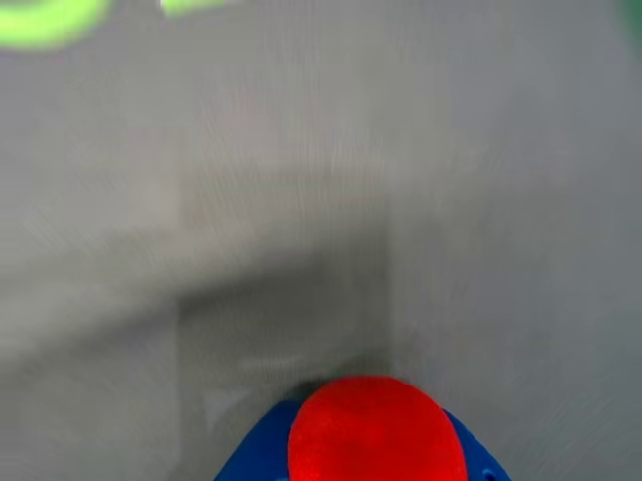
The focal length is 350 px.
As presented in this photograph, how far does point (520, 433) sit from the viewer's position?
10.0cm

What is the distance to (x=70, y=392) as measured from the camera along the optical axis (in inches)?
3.34

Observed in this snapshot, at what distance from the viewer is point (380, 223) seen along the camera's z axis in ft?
0.291

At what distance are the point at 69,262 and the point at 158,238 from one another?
2.1cm

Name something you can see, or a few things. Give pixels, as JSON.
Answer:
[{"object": "red ball", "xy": [376, 430]}]

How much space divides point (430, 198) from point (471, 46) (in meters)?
0.039

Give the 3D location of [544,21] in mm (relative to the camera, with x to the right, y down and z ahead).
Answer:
(57, -57, 88)

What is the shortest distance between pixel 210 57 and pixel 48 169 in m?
0.045

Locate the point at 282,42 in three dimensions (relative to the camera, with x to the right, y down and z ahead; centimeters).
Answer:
(-0.9, -4.7, 8.1)

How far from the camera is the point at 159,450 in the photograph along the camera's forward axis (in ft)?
0.292

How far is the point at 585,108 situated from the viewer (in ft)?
0.300

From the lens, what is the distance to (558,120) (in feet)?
0.298

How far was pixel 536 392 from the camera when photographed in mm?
99

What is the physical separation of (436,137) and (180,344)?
8.2 cm

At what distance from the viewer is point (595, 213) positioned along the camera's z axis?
0.095 meters
